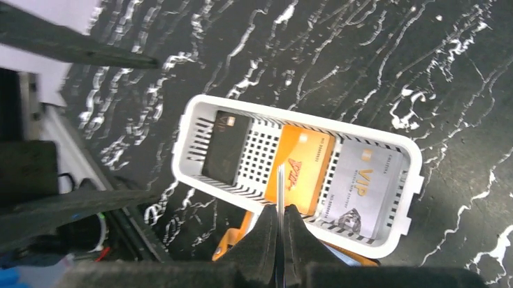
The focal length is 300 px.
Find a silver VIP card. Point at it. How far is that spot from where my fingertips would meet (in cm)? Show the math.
Where the fingertips would meet: pixel (281, 209), depth ≈ 14.9 cm
Silver VIP card: pixel (367, 167), depth ≈ 29.1 cm
Forward = object depth - fingertip depth = 29.1 - 14.9 = 14.2 cm
Right of the fingertips ≈ 8.1 cm
Down from the fingertips ≈ -2.2 cm
Straight-line distance = √(forward² + right² + down²) = √(14.2² + 8.1² + (-2.2)²) = 16.5 cm
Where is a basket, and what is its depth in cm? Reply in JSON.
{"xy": [244, 194], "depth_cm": 34.2}
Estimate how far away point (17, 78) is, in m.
0.201
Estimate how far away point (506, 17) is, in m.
0.258
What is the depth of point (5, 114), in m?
0.197
